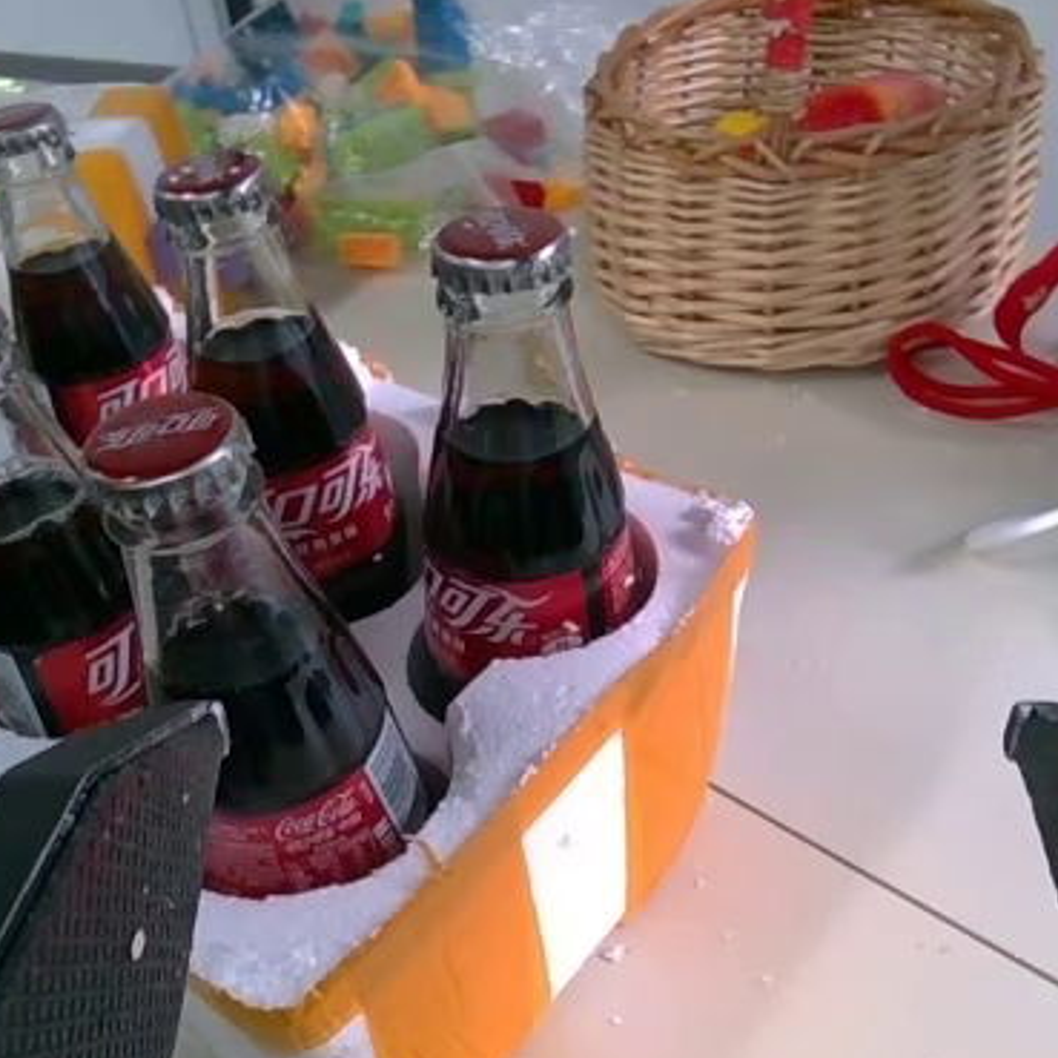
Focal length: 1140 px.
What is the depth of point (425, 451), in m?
0.31
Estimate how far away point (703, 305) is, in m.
0.48
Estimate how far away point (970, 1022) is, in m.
0.28
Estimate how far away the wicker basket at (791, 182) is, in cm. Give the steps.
Actual size ~ 18.6 cm
Opposite edges: (589, 182), (1036, 182)
Size in the image = 1036 - 589 = 447 px
Depth = focal length * actual size / size in the image = 1140 * 18.6 / 447 = 47.4 cm
